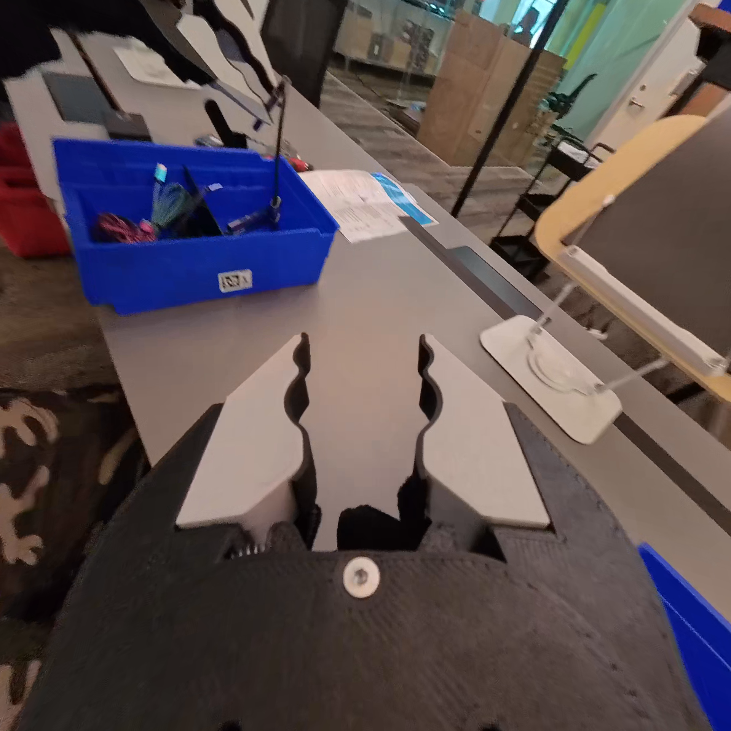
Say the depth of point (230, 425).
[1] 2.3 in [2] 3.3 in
[2] 3.3 in
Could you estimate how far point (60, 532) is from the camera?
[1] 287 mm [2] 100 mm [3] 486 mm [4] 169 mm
[1] 287 mm
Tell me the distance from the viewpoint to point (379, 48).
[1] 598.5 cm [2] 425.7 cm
[2] 425.7 cm
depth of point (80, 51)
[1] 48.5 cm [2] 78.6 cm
[2] 78.6 cm
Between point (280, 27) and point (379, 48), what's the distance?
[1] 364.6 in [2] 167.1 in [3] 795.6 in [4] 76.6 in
[2] 167.1 in
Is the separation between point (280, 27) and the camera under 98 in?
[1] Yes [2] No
[1] Yes
